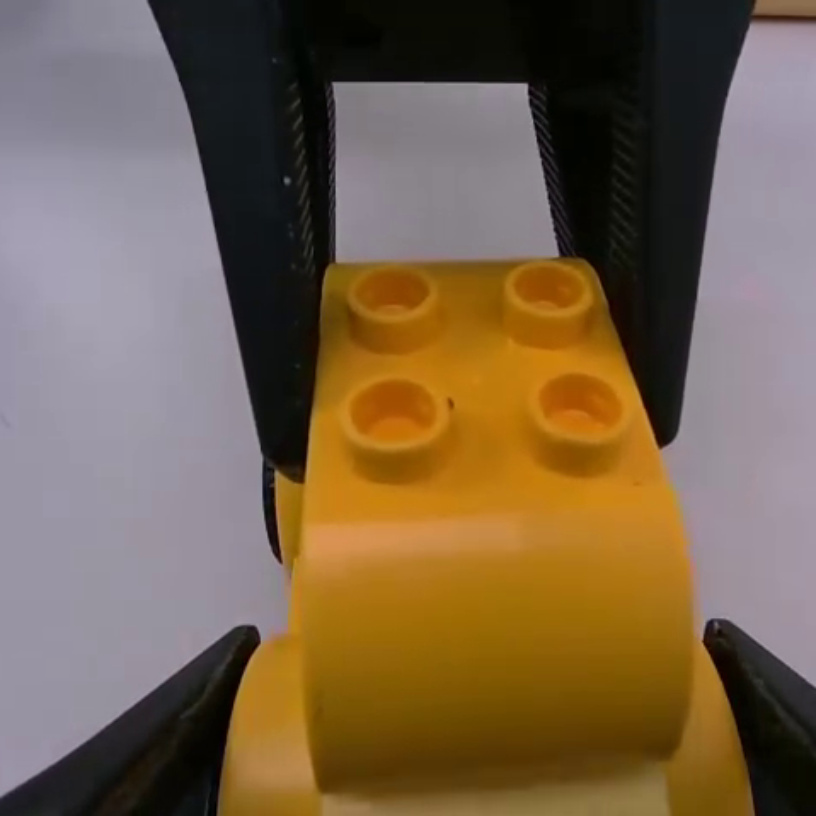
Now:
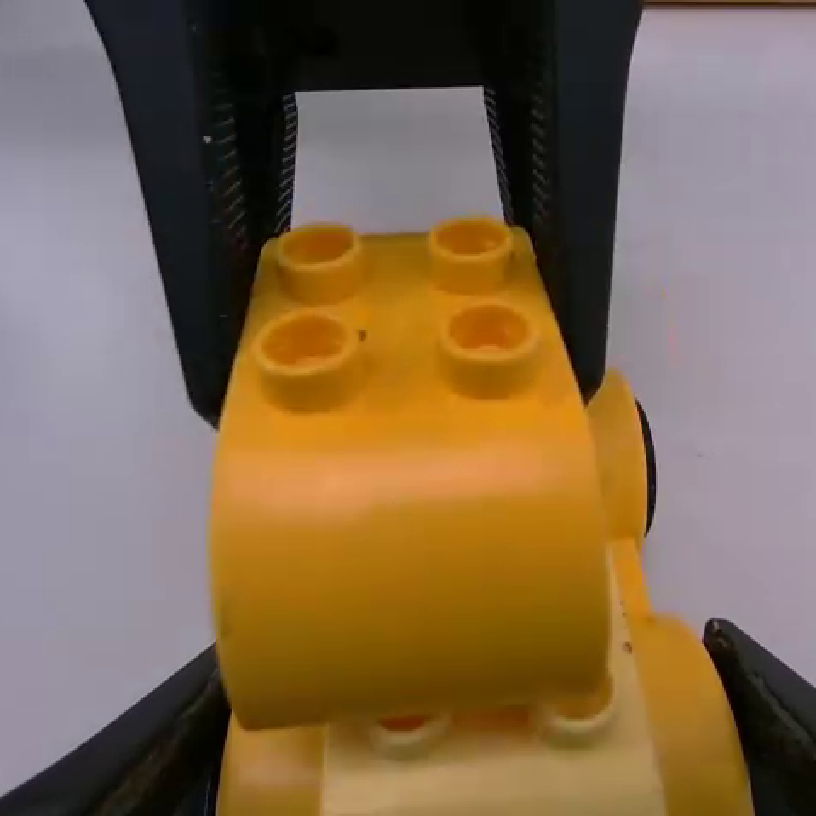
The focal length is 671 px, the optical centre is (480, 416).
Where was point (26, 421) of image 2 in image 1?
[64, 421]
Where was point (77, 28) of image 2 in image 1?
[116, 29]
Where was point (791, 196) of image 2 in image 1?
out of view
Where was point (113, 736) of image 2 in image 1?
on the gripper
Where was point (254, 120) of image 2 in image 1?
[312, 125]
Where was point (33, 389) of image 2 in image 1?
[71, 388]
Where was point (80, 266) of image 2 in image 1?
[118, 266]
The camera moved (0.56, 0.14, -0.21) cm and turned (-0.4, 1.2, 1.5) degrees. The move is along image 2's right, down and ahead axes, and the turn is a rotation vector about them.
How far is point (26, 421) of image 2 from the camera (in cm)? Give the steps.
In image 1: (64, 421)
Lens distortion: small
Without the rotation = (64, 421) rotated by (0.4, -1.2, -1.5) degrees = (45, 428)
Shift in x = 45 - 26 = 19 px
Pixels from centre = 45 - 480 = -435 px
Depth = (focal length · move right - pixels from centre · move ahead) / shift = (671 · 0.56 - (-435) · (-0.21)) / 19 = (375.76 - 91.35) / 19 = 284.41 / 19 = 15.0 cm
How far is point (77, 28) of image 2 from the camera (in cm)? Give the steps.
In image 1: (116, 29)
Lens distortion: small
Without the rotation = (116, 29) rotated by (0.4, -1.2, -1.5) degrees = (86, 28)
Shift in x = 86 - 77 = 9 px, too small to triangulate
Depth ≈ 31.4 cm
